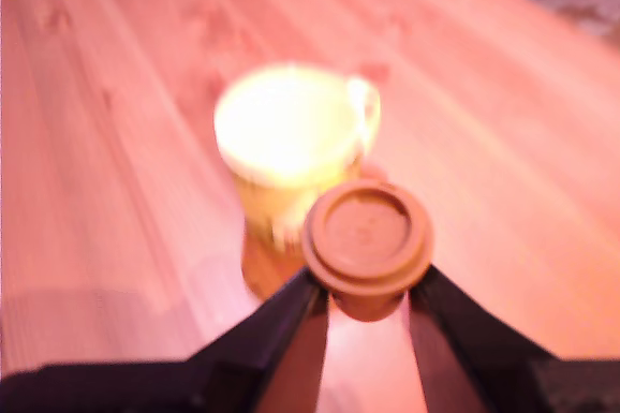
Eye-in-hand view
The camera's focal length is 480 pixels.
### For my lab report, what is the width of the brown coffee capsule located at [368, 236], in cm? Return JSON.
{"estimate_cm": 2.6}

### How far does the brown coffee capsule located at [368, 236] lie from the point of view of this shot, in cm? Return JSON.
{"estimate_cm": 9.8}

